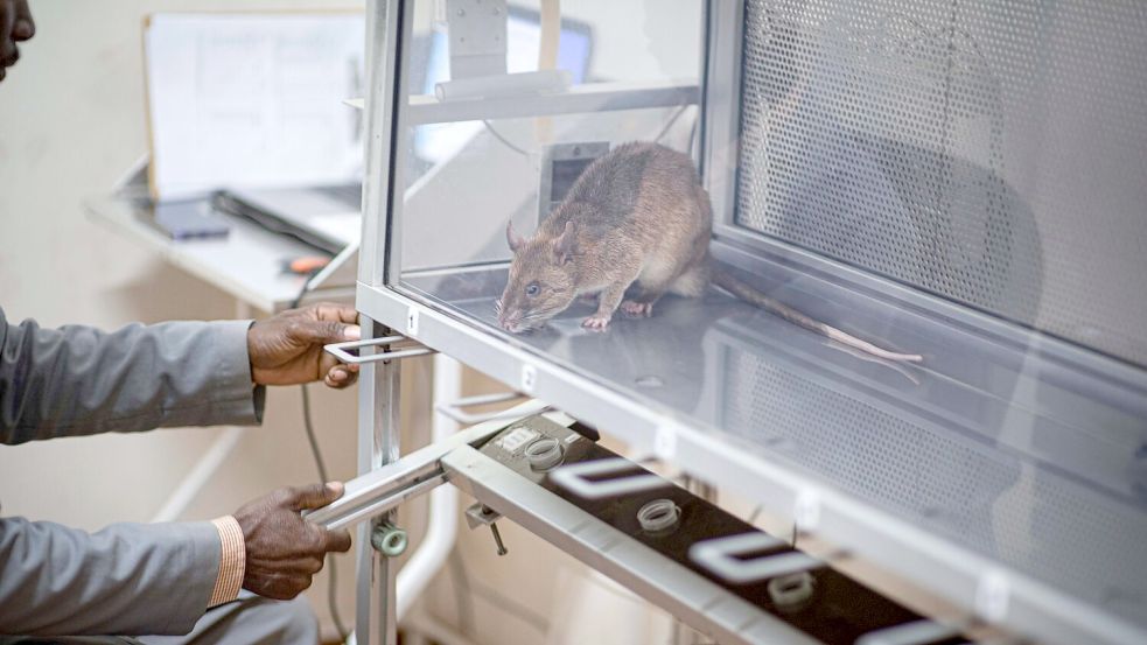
Q: Length of the straight line joining the metal lever at [403, 478] and the rat at [634, 250] in feet? A rough figure will do.
A: 1 ft
Q: Length of the straight line joining the spot at [1130, 111] and the shirt cuff at [229, 561] in feet? A rough figure will do.
A: 3 ft
Q: Length of the straight line joining the spot at [846, 146] and the spot at [293, 352] in feet? A rough figure will do.
A: 2 ft
Q: Which is further into the scene, the metal lever at [403, 478] or the spot at [1130, 111]?
A: The metal lever at [403, 478]
